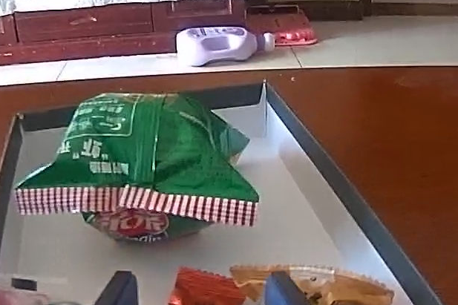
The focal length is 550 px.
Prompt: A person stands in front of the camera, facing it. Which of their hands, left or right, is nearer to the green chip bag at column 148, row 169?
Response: right

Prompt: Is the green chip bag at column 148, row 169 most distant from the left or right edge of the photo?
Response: right

